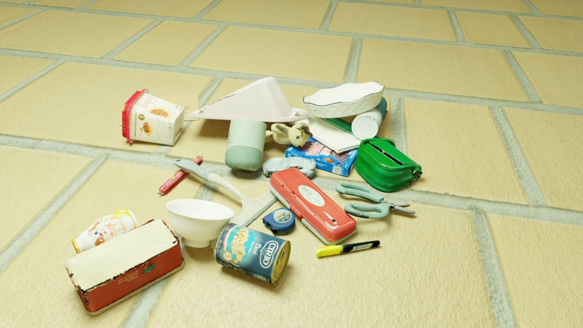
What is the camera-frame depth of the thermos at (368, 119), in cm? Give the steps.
Edges: (351, 130), (387, 106)
Physical span parallel to the image plane ≈ 11.1 cm
Span in pixels = sqrt((387 - 351)^2 + (130 - 106)^2) = 43 px
Focal length ≈ 420 px
Distance = focal length * physical span / span in pixels = 420 * 11.1 / 43 = 108.4 cm
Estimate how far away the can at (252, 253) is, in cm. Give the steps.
Edges: (217, 239), (287, 264)
Physical span parallel to the image plane ≈ 12.5 cm
Span in pixels = sqrt((287 - 217)^2 + (264 - 239)^2) = 74 px
Distance = focal length * physical span / span in pixels = 420 * 12.5 / 74 = 70.9 cm
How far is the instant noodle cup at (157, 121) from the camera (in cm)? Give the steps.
Edges: (121, 117), (184, 117)
Physical span parallel to the image plane ≈ 15.4 cm
Span in pixels = 184 - 121 = 63 px
Distance = focal length * physical span / span in pixels = 420 * 15.4 / 63 = 102.7 cm
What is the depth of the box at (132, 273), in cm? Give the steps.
Edges: (76, 290), (177, 238)
Physical span parallel to the image plane ≈ 18.8 cm
Span in pixels = sqrt((177 - 76)^2 + (290 - 238)^2) = 114 px
Distance = focal length * physical span / span in pixels = 420 * 18.8 / 114 = 69.3 cm
